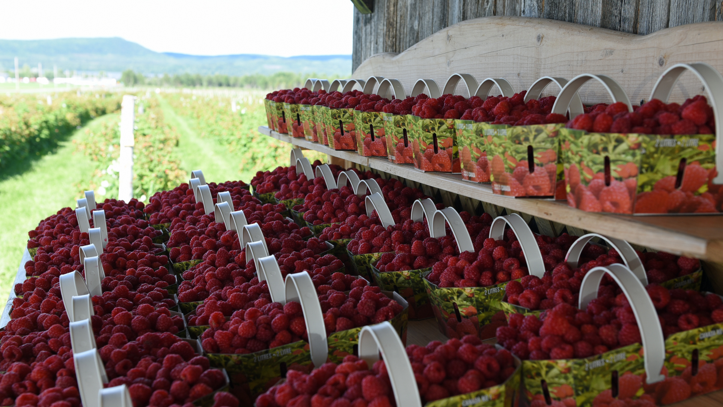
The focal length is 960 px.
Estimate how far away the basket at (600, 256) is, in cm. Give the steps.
Edges: (505, 292), (700, 262)
Actual span ≈ 25.7 cm
Span in the image = √((700 - 505)² + (292 - 262)²) = 197 px
Depth = focal length × actual span / span in the image = 960 × 25.7 / 197 = 125.2 cm
